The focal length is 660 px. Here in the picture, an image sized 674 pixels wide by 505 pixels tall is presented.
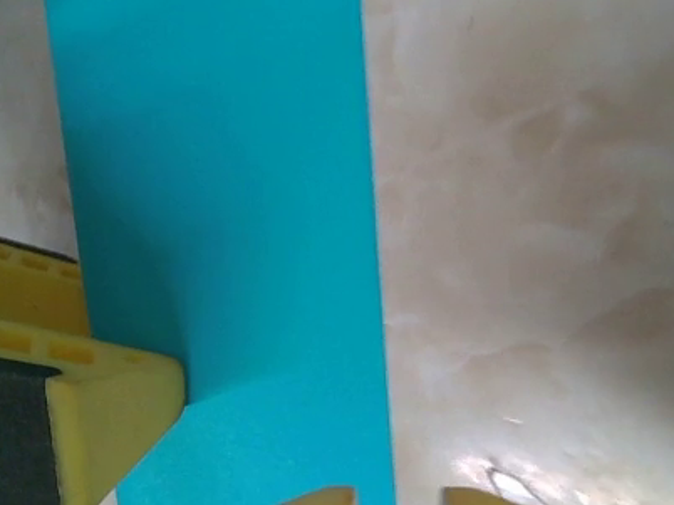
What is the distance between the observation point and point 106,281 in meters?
0.18

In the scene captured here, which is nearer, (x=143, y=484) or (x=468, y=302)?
(x=468, y=302)

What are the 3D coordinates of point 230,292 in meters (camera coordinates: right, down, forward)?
(-0.026, 0.010, 0.164)

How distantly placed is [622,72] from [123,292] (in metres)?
0.14

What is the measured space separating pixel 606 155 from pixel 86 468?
0.12 m

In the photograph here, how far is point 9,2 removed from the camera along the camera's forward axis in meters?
0.24

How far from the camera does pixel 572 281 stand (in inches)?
4.29

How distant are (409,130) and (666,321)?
0.193ft

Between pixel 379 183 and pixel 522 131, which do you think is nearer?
pixel 522 131

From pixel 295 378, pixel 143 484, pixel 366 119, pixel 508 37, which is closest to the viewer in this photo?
pixel 508 37

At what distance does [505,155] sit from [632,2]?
0.03m

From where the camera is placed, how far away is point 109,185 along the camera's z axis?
0.18 meters

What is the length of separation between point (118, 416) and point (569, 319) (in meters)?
0.10

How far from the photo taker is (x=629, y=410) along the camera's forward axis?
105 millimetres

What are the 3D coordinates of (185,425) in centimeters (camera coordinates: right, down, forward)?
(-4.0, 4.6, 17.8)

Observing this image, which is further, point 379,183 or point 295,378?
point 295,378

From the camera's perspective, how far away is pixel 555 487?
11.6cm

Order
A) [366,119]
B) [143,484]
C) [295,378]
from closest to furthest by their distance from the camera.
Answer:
1. [366,119]
2. [295,378]
3. [143,484]

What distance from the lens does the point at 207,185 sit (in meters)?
0.16

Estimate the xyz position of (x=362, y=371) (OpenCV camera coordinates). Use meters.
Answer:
(0.006, 0.026, 0.145)

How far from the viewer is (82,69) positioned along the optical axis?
0.18 meters

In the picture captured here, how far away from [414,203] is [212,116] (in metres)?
0.06

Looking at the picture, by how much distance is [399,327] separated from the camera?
13.7cm
